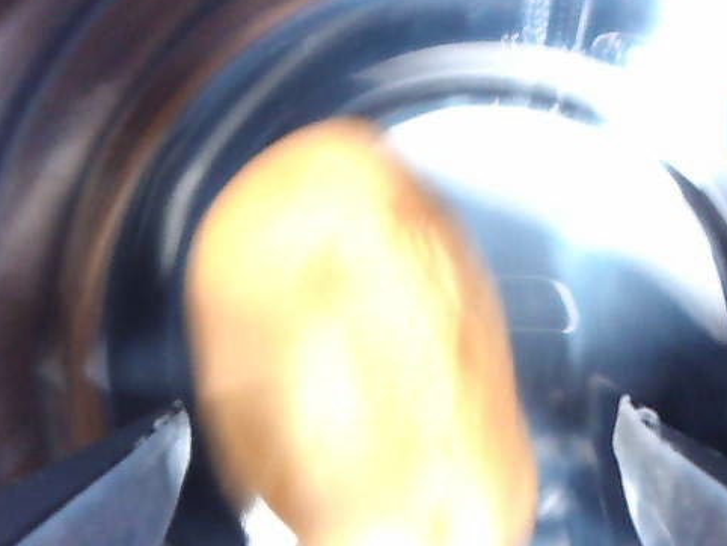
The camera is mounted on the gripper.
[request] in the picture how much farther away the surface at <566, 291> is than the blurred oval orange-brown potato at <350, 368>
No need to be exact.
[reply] Around 6 cm deeper.
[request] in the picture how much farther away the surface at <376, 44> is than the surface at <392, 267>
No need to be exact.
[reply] Around 5 cm deeper.
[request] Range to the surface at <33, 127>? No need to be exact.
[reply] Looks like 14 cm.
